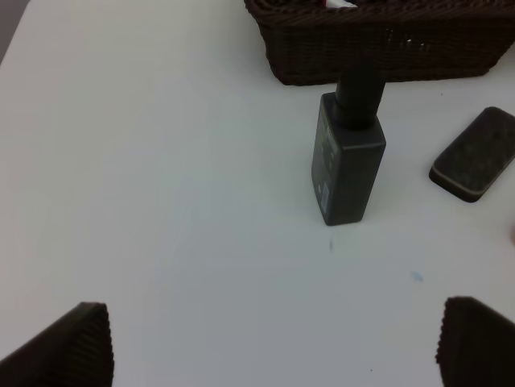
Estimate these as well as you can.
In the left-right direction, the dark brown basket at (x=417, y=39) is displaced from the claw by 145 mm to the right.
The end-effector-frame vertical offset from the gripper line to the dark brown basket comes out to 30 mm up.
Along the gripper's pointing direction, the dark brown basket lies ahead of the fingertips by 384 mm.
